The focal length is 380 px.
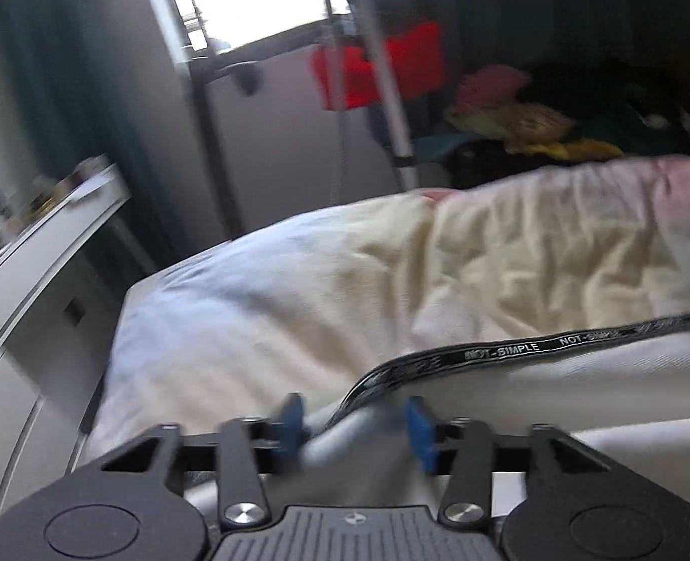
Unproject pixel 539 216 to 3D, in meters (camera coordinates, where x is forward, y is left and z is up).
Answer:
(0.305, -0.176, 0.061)

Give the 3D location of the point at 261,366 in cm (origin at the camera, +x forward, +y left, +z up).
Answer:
(23.4, 5.5, -5.5)

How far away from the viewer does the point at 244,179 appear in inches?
55.34

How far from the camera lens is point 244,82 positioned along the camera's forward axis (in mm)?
1211

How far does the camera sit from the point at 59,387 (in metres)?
1.094

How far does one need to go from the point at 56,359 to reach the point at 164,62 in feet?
4.050

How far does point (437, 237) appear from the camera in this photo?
315mm

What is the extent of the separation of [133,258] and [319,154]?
87.8 cm

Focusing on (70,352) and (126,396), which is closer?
(126,396)

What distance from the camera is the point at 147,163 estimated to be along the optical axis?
1361mm

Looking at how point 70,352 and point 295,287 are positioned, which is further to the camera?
point 70,352

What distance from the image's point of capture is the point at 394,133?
0.824 m

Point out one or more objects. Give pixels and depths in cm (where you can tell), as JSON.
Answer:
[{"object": "black band", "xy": [499, 353]}, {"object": "bed", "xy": [504, 245], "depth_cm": 29.0}]

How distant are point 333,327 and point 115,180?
136.9 centimetres

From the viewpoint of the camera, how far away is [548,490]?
0.058 meters

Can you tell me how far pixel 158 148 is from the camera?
1351mm

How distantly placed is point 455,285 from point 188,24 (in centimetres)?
155.8

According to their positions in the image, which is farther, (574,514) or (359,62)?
(359,62)
